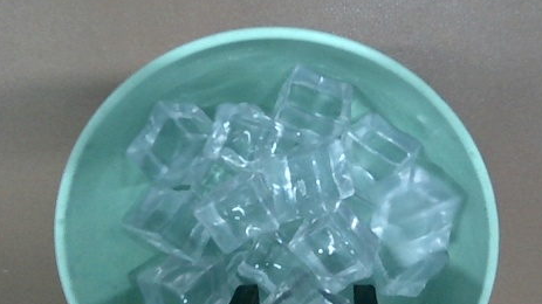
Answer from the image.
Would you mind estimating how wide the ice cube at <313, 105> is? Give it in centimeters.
2.5 cm
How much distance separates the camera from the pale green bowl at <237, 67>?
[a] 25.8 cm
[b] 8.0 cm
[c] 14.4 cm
[c]
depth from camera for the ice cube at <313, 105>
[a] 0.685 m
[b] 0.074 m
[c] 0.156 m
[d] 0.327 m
[c]
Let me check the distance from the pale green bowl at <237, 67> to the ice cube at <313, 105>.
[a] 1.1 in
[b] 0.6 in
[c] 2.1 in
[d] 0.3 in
[a]
